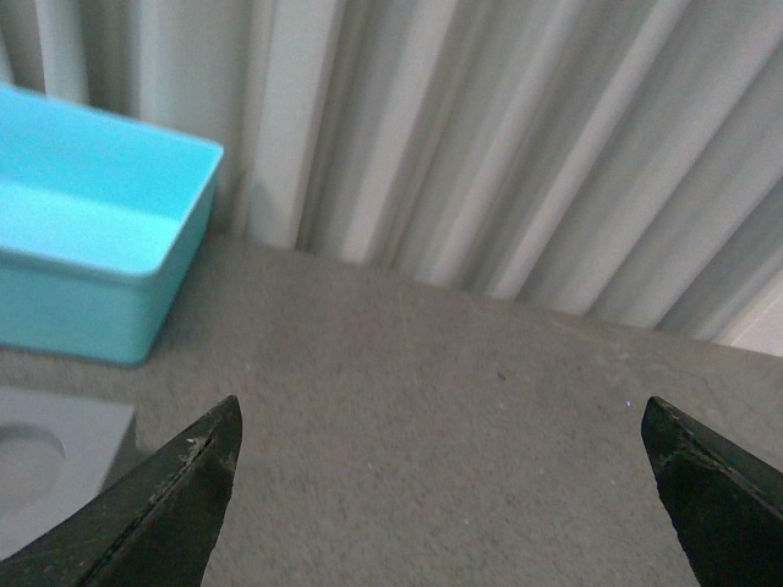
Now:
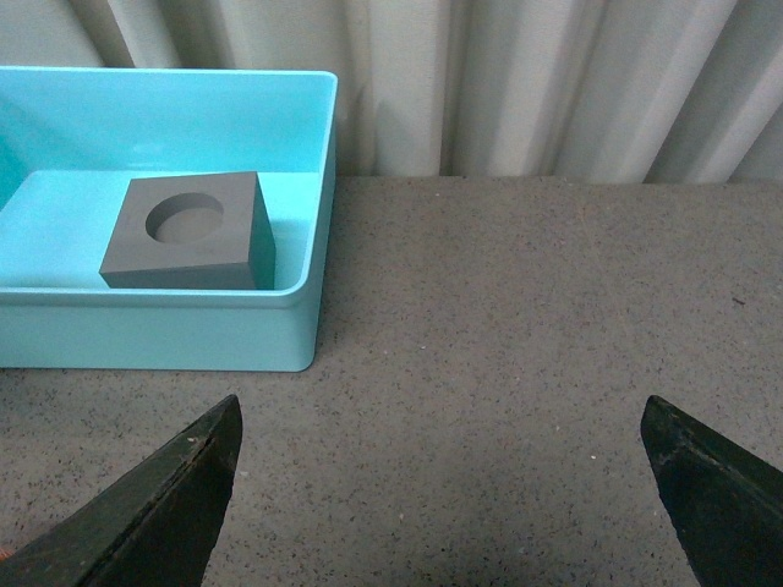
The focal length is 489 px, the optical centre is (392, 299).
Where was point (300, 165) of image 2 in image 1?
[175, 214]
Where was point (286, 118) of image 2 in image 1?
[173, 171]
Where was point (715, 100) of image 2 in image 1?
[504, 239]
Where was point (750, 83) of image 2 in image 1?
[524, 231]
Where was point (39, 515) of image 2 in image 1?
out of view
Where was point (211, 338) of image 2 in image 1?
[54, 310]
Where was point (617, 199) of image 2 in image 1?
[430, 294]
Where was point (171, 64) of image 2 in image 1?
[81, 98]
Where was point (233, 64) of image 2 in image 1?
[137, 119]
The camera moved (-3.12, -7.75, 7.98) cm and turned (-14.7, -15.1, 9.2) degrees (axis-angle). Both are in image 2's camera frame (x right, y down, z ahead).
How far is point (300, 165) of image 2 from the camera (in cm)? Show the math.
In image 1: (175, 214)
Lens distortion: small
Without the rotation = (175, 214) rotated by (14.7, 15.1, -9.2) degrees = (286, 115)
Parallax in y = 115 - 165 = -50 px
Pixels from centre = 115 - 299 = -184 px
Depth = (focal length * move down - pixels from centre * move ahead) / parallax = (489 * (-7.75) - (-184) * 7.98) / (-50) = (-3789.75 - (-1468.32)) / (-50) = -2321.43 / (-50) = 46.4 cm
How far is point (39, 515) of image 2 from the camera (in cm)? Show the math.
In image 1: out of view, so can't triangulate
Depth: about 28.2 cm
